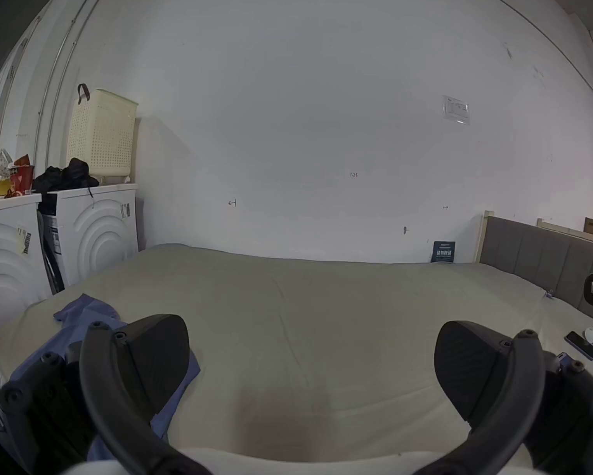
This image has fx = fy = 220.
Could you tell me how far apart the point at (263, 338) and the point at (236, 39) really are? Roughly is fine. about 152 cm
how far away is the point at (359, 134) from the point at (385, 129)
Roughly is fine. about 16 cm
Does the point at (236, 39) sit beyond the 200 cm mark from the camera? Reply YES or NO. NO
